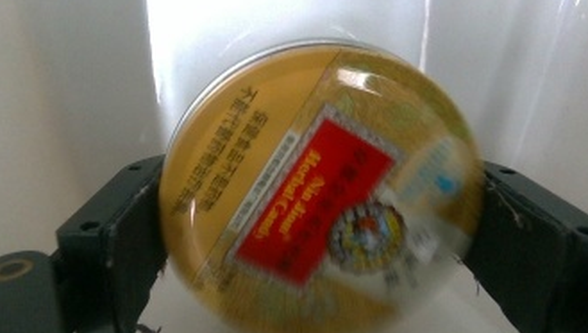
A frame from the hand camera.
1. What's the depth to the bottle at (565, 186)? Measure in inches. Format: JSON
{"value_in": null}
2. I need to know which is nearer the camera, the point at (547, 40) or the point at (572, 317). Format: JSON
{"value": "point at (572, 317)"}
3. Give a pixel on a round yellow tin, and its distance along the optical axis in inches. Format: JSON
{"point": [317, 190], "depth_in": 3}
